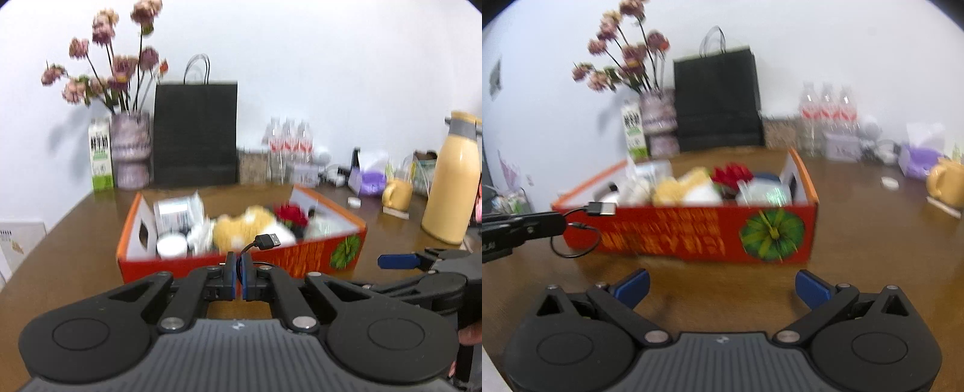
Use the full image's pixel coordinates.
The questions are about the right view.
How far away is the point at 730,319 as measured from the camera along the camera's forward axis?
6.65 inches

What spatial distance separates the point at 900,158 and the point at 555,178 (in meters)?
1.671

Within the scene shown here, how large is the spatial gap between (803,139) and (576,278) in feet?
2.011

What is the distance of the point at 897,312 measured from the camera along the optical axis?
64 millimetres

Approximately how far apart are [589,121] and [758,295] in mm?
1077

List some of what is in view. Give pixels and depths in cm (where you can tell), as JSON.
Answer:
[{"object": "cable", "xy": [599, 240]}, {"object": "brown wooden table", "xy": [874, 240], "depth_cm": 23.3}]

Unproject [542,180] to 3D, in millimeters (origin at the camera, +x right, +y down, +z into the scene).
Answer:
(-1236, -258, 1147)

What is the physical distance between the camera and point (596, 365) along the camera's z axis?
0.039 meters

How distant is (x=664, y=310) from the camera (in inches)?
7.20

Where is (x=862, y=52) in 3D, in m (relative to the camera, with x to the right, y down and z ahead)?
(0.449, -0.533, 0.468)

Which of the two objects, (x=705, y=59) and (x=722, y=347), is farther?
(x=705, y=59)

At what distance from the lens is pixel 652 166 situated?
36.5 centimetres

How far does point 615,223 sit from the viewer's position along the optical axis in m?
0.229

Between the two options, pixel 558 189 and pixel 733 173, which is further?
pixel 558 189

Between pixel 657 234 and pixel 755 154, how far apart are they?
0.805ft

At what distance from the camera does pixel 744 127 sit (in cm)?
60.8

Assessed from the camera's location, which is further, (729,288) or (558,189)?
(558,189)

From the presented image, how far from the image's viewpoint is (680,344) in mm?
52
